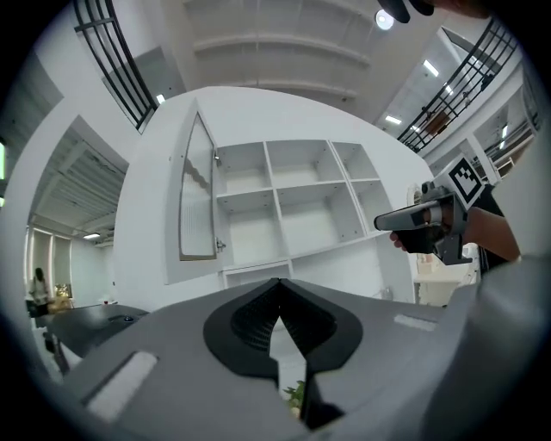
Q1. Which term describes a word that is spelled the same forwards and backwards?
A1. A palindrome

Q2. Which is at less depth: the surface at column 230, row 283 or the surface at column 375, row 270?
A2. surface at column 230, row 283

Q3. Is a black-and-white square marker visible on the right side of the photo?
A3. Yes, a black-and-white square marker is visible on the right side.

Q4. please estimate depth for the surface at column 359, row 270
In m, please. Digits only.
A4. 0.750

Q5. How far is the ribbed translucent panel located at column 197, row 197 from where the picture was taken (m)? Digits only.
A5. 0.379

Q6. The white open-shelf cabinet located at column 296, row 202 is less than 1 meter from camera, true? Yes or no?
A6. Yes

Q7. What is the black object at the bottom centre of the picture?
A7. The gripper's jaws

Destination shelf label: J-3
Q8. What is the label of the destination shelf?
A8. The destination shelf label is J-3.

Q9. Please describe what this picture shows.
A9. The picture is a wide-angle view from a gripper facing a white cabinet with open compartments and an open door, while a hand holds another device on the right.

